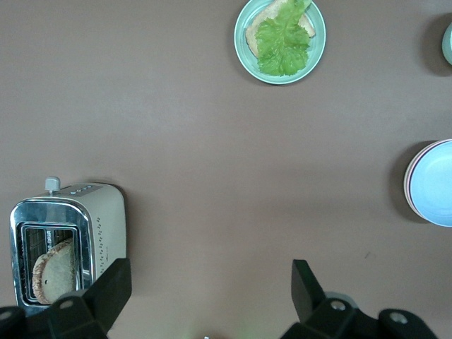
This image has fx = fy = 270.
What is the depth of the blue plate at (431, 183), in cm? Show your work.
Real size ≈ 16.3 cm
Edges: (430, 150), (430, 221)
Size in pixels = 221 − 150 = 71 px
Distance = focal length × real size / size in pixels = 270 × 16.3 / 71 = 62.0 cm
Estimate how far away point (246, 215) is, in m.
0.664
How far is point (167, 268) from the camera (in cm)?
68.6
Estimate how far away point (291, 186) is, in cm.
65.3
